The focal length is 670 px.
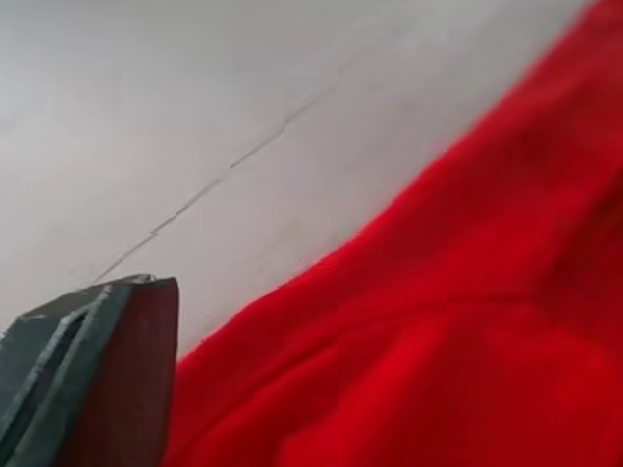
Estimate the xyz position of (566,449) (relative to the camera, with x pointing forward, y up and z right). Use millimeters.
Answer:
(168, -56, 66)

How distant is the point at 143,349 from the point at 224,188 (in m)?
0.162

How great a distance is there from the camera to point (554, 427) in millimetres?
172

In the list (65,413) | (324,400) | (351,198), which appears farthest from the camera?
(351,198)

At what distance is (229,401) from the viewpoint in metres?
0.165

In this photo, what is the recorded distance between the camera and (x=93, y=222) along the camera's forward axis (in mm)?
219

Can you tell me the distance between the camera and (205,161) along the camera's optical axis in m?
0.248

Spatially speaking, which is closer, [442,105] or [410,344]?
[410,344]

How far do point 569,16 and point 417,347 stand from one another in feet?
0.942

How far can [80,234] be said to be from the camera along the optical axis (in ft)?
0.704

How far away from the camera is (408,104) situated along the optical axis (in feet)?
0.979

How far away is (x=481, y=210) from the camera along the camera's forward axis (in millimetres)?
245

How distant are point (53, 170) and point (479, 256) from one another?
14.8 centimetres

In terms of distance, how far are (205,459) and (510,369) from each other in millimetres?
89

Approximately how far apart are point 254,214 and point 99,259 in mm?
55

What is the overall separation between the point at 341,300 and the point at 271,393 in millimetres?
43

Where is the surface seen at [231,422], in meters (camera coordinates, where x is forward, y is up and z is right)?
(0.158, -0.045, -0.019)

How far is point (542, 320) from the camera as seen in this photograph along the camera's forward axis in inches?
8.03

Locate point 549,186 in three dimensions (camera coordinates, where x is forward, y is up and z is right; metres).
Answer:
(0.260, 0.018, 0.094)

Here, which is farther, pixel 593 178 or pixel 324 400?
pixel 593 178

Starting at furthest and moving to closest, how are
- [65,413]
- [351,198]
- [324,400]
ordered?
1. [351,198]
2. [324,400]
3. [65,413]

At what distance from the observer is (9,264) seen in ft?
0.657

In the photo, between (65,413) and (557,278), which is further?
(557,278)
